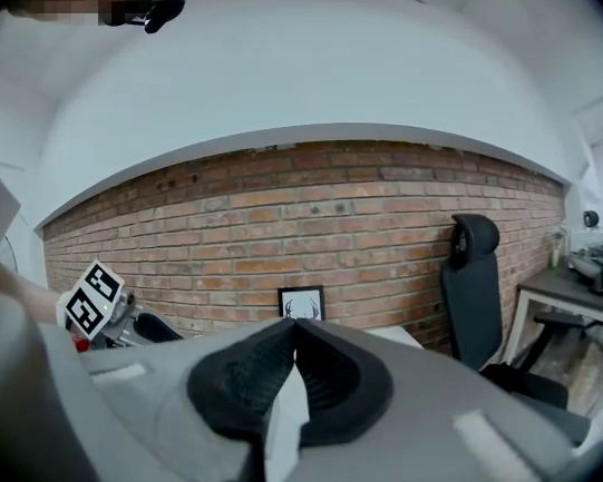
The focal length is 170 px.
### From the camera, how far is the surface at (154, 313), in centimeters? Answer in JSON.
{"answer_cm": 23.6}

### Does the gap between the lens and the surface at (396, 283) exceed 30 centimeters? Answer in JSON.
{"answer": true}

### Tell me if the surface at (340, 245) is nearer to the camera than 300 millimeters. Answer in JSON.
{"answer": false}

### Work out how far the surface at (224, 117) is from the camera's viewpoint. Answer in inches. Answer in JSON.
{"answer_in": 16.4}

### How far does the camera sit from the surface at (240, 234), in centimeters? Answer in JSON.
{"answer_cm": 56.9}

